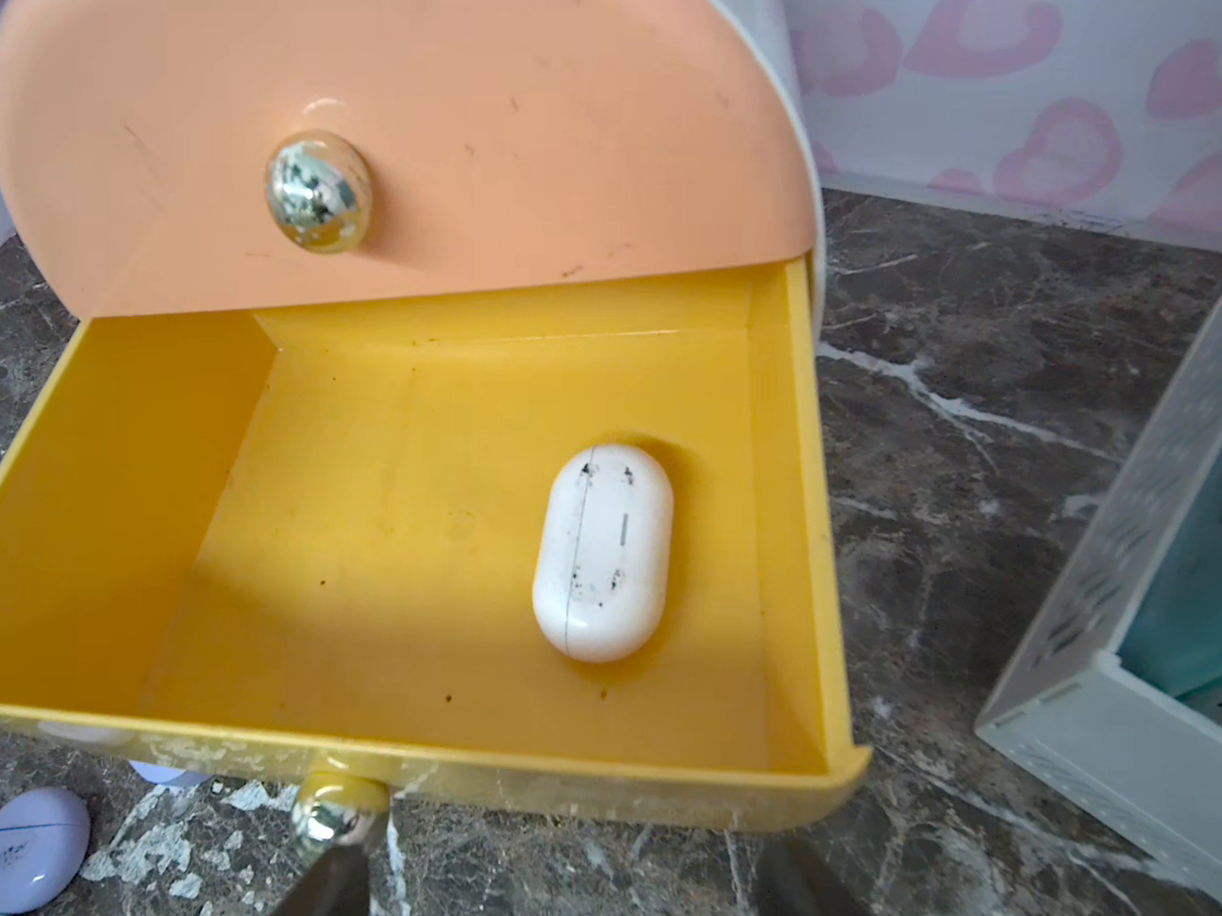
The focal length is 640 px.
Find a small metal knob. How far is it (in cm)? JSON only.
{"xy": [319, 180], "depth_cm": 13.4}
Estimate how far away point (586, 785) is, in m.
0.12
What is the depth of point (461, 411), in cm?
24.7
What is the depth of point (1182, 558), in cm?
17.7
